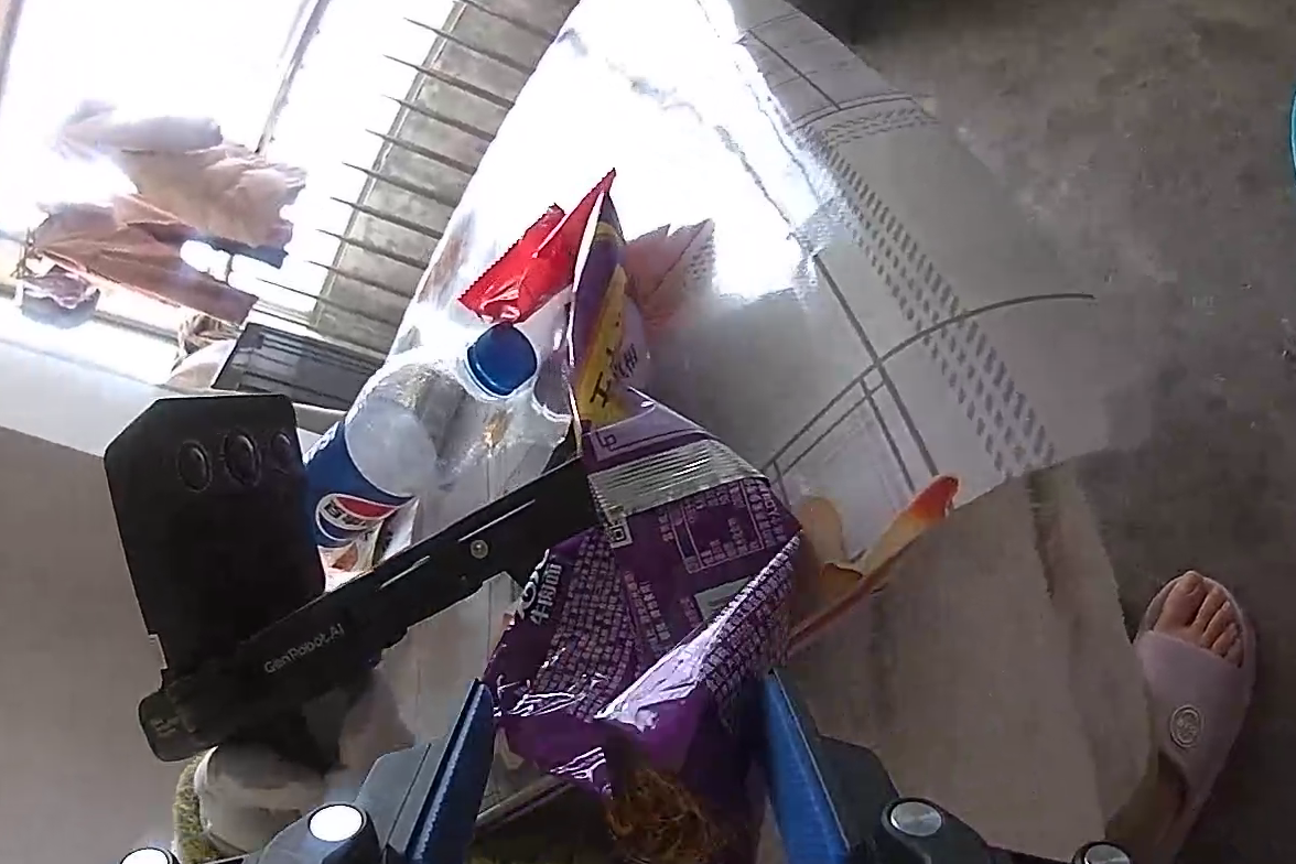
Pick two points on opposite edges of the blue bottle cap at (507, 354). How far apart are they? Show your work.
Physical size: about 3.0 cm
Edge pixels: (476, 380), (528, 338)
Apparent size = sqrt((528 - 476)^2 + (380 - 338)^2) = 67 px
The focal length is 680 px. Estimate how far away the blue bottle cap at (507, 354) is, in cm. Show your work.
Depth = focal length * physical size / apparent size = 680 * 3.0 / 67 = 30.4 cm
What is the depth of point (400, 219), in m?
2.373
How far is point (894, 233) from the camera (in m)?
0.141
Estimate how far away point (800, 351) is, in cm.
15.4
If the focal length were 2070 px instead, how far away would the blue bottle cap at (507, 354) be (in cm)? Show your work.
Depth = focal length * physical size / apparent size = 2070 * 3.0 / 67 = 92.7 cm
